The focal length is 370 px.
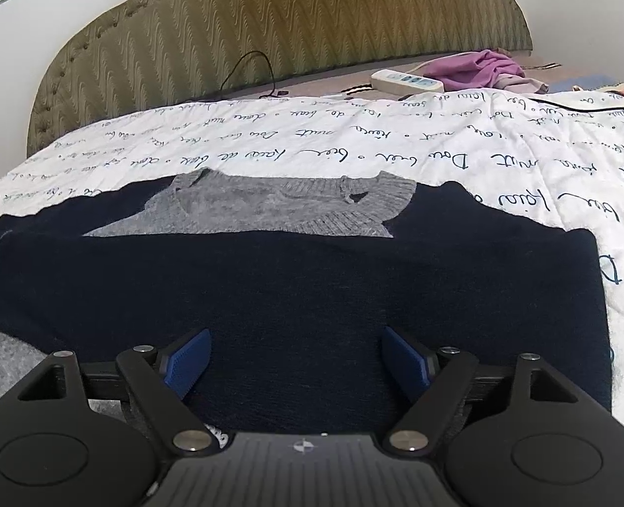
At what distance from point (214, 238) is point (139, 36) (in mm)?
817

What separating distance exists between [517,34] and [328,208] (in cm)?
163.4

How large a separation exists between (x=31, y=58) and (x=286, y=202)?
0.905m

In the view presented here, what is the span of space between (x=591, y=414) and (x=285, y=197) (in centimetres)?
22.5

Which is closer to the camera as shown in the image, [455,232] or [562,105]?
[455,232]

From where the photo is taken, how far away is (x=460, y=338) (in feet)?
0.450

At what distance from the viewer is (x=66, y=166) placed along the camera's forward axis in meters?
0.451

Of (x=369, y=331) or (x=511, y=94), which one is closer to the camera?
(x=369, y=331)

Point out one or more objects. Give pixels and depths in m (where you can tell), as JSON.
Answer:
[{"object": "purple cloth", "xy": [478, 67], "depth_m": 0.626}, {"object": "black cable", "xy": [271, 72]}, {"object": "white power strip", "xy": [407, 82], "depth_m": 0.653}, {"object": "olive padded headboard", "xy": [306, 5], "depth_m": 0.861}, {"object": "grey knitted collar", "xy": [276, 208], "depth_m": 0.243}, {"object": "white quilt", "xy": [503, 173], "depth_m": 0.246}]

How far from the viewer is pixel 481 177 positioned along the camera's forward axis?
245 millimetres

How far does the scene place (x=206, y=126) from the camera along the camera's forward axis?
0.449 m

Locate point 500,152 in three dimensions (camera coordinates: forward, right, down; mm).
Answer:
(276, 162, -85)

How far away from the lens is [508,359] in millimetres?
121

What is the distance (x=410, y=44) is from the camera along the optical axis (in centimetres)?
105.7

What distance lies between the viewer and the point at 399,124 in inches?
14.32

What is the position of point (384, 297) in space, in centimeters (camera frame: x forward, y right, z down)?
(16.0, 3.2, 1.9)

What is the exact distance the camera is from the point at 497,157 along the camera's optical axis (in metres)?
0.269
